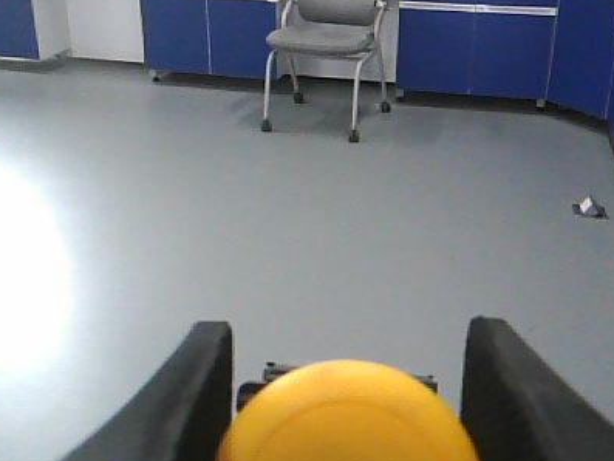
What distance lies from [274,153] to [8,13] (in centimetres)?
237.1

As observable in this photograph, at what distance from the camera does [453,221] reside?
8.516 feet

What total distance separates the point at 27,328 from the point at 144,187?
91.0 cm

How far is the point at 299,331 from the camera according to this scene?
1.980 metres

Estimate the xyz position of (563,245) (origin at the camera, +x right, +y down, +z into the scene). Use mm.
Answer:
(829, 48, 2447)

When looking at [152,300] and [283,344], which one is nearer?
[283,344]

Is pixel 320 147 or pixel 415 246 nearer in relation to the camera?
pixel 415 246

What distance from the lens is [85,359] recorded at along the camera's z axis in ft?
6.193

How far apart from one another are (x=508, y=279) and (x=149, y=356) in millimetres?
1026

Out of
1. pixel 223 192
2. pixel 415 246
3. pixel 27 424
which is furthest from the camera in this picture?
pixel 223 192

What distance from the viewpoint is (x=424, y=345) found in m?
1.919

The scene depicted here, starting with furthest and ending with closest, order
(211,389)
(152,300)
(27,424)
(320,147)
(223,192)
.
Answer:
(320,147)
(223,192)
(152,300)
(27,424)
(211,389)

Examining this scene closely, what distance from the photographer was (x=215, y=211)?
266.9cm

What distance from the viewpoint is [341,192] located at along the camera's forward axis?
2847mm

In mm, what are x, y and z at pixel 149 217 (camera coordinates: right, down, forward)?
(-532, -47, 2634)

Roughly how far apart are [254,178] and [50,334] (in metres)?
1.161

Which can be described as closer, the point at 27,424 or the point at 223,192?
the point at 27,424

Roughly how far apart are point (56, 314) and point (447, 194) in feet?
4.740

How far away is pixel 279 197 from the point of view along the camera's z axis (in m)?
2.795

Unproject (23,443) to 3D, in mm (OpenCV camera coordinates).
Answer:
(-621, 467, 1773)

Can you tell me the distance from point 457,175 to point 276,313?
1.235 meters

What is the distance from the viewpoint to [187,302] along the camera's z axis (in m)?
2.113

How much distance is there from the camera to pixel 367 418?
93 millimetres
